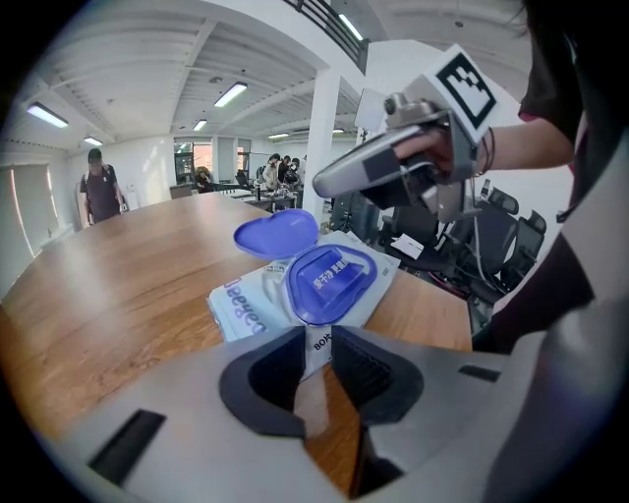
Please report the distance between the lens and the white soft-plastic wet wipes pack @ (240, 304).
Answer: about 113 millimeters
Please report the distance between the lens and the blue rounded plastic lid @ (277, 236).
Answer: about 180 millimeters
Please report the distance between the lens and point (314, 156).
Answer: about 1783 millimeters
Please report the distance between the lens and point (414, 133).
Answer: about 89 millimeters
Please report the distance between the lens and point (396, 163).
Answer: about 102 millimeters
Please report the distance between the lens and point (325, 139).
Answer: about 1684 millimeters
